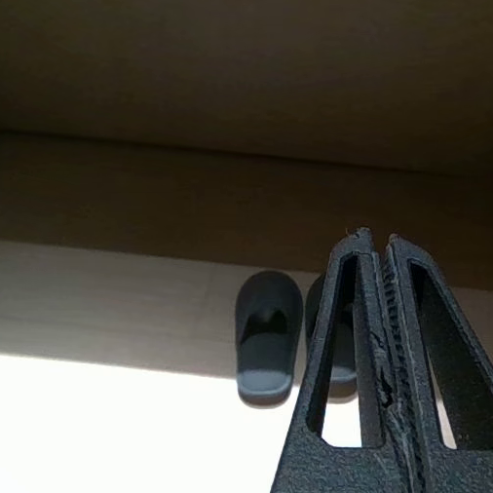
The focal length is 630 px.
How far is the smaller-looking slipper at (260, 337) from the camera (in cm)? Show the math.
Actual span ≈ 9.7 cm
Edge pixels: (236, 337), (298, 337)
Apparent span = 298 − 236 = 62 px
Depth = focal length × actual span / apparent span = 630 × 9.7 / 62 = 98.6 cm
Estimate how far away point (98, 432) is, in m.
0.859
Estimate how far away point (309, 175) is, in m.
1.372
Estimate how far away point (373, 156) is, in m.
1.392
